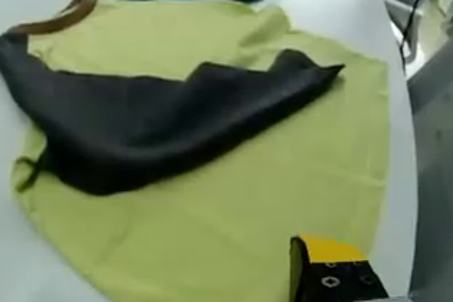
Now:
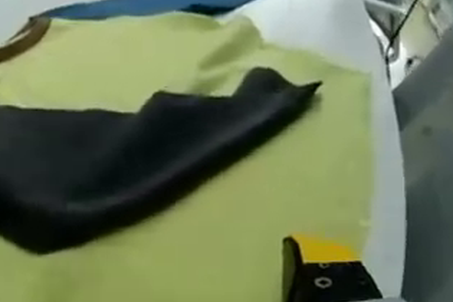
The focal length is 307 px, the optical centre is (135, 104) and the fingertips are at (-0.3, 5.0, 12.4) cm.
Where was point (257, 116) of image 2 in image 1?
[289, 88]
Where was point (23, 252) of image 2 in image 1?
[82, 194]
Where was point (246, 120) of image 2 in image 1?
[281, 90]
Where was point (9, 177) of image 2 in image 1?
[69, 128]
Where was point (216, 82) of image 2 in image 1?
[252, 59]
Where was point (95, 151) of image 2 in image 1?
[148, 110]
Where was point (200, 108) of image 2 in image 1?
[239, 80]
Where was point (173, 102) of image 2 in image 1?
[217, 73]
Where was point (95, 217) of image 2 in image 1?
[152, 163]
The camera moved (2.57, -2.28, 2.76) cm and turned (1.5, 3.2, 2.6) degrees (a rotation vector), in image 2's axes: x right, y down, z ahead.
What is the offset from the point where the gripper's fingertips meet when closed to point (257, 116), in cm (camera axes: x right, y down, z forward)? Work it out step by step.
Same point in image 1: (289, 88)
Lens distortion: too large to triangulate
Depth ≈ 22.5 cm
Right of the camera ≈ 9.5 cm
Down from the camera ≈ 0.9 cm
Offset = (right, down, depth) - fingertips = (9.5, 0.9, 22.5) - (-0.3, 5.0, 12.4) = (9.8, -4.1, 10.1) cm
Between the fingers? no
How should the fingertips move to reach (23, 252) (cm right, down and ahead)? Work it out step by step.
Same point in image 1: (82, 194)
Lens distortion: too large to triangulate
Depth ≈ 16.3 cm
Right of the camera ≈ -6.8 cm
Down from the camera ≈ 9.0 cm
Offset = (right, down, depth) - fingertips = (-6.8, 9.0, 16.3) - (-0.3, 5.0, 12.4) = (-6.5, 4.0, 3.9) cm
Between the fingers? no
